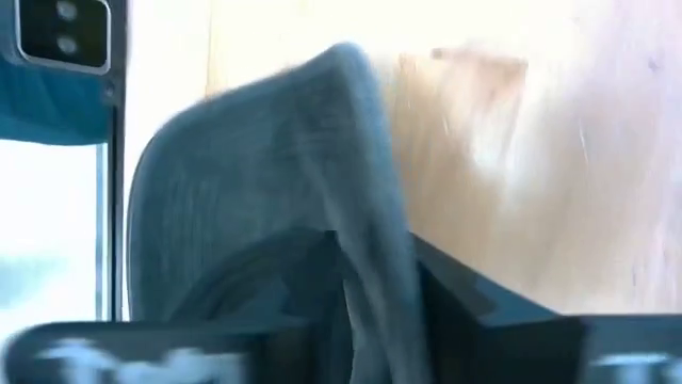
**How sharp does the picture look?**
Quite blurry

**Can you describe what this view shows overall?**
A dark grey-blue item that looks like fabric sits in front of the black gripper, with a pale wood-toned surface beside it. Along the left side there is a bright area, some teal material and a dark object with two round spots.

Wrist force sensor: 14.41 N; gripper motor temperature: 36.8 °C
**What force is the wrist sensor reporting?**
The wrist force sensor reports 14.41 N.

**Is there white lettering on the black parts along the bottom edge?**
Yes, white lettering shows on the black parts at the bottom.

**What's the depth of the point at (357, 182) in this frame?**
13.6 cm

